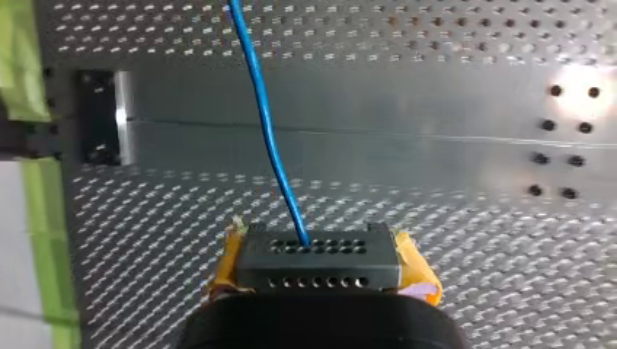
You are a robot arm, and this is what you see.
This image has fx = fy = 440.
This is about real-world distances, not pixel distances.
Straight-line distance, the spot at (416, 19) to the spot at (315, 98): 11.4 cm.
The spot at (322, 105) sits 42.1 cm from the camera.
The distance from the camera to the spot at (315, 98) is 42.1 cm.
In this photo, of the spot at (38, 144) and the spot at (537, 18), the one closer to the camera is the spot at (537, 18).
